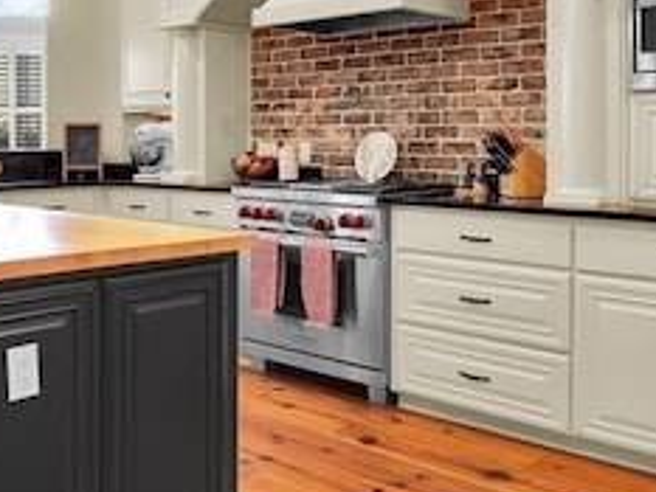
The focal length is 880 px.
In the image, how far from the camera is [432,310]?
3.74 m

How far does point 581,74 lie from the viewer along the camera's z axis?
11.0 ft

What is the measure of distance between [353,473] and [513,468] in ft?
1.89

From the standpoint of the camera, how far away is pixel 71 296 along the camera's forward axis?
2.07 metres

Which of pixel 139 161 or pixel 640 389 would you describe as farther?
pixel 139 161

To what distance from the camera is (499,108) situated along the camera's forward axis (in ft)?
13.6

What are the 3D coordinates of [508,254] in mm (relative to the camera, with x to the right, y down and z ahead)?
(699, 22, 3459)

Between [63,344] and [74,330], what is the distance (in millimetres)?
41

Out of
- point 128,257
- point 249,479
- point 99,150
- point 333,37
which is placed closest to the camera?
point 128,257

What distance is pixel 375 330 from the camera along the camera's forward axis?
12.8 ft

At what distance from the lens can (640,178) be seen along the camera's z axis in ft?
10.8

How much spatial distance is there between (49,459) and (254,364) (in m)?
2.51

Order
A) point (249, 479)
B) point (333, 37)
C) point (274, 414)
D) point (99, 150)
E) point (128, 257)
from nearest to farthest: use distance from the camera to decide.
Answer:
point (128, 257) < point (249, 479) < point (274, 414) < point (333, 37) < point (99, 150)

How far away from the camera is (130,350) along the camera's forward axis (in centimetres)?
221

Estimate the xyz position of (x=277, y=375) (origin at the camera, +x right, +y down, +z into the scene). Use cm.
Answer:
(-25, 62, 446)

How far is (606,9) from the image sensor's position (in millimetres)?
3320

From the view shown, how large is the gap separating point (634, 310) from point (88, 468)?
193 centimetres

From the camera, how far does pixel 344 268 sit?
3979 millimetres

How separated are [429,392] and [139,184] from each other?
2355 millimetres

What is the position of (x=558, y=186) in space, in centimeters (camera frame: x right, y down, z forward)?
(90, -24, 346)

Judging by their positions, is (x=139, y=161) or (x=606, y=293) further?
(x=139, y=161)

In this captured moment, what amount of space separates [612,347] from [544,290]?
317mm

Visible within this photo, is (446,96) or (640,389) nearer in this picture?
(640,389)
